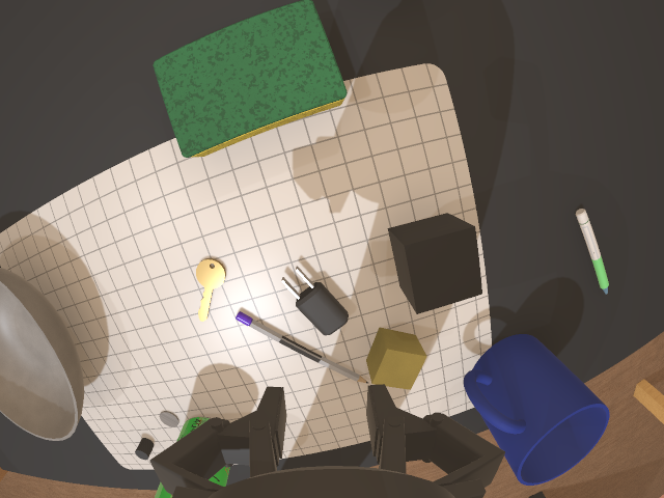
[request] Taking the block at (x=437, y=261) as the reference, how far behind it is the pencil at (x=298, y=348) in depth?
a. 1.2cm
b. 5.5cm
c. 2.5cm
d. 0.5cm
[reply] b. 5.5cm
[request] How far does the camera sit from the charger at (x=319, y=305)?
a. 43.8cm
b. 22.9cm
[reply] b. 22.9cm
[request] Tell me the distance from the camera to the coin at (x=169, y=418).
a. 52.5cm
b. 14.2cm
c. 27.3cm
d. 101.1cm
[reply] c. 27.3cm
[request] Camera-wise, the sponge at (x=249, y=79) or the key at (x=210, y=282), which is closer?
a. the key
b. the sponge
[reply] b. the sponge
